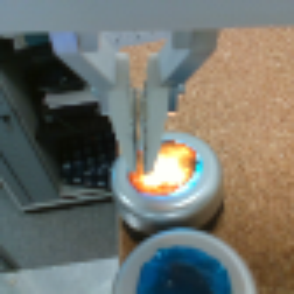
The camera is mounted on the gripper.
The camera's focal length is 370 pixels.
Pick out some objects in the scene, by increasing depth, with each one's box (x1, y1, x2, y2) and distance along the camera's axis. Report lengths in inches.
1. white cup: [112, 228, 256, 294], 7.0 in
2. silver metal burner: [112, 133, 224, 234], 7.9 in

